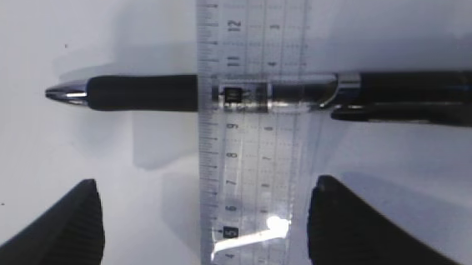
[request] How far does the black pen at column 419, row 97 lie from the point of view of this shot?
A. 11 centimetres
B. 20 centimetres
C. 35 centimetres
D. 62 centimetres
[reply] A.
[request] For alignment with the black pen at column 419, row 97, is a rightward move of the end effector required?
A. No
B. Yes
[reply] B.
[request] In the wrist camera, up or down from the end effector centerline, how far is the black pen at column 419, row 97?
A. 3 centimetres down
B. 3 centimetres up
[reply] B.
